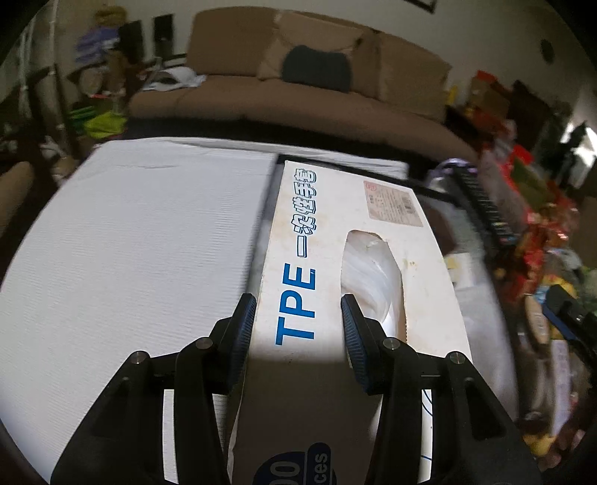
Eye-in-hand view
Measured point to point, the white ribbed tabletop at 131,243 and the brown sofa at 299,97 are 89.4 cm apart.
The depth at the brown sofa at 299,97 is 86.4 cm.
Pixel 392,141 and the white glove box at 377,209 are 93.1 cm apart.
As the crow flies, pixel 272,303 to pixel 227,175 is 35.7 cm.
A string stretched from pixel 325,145 to pixel 170,243 would measure 80.3 cm.
Measured point to point, pixel 399,164 and pixel 393,56 are 113.2 cm apart.
Looking through the camera, the white glove box at 377,209 is about 16.0 cm away.
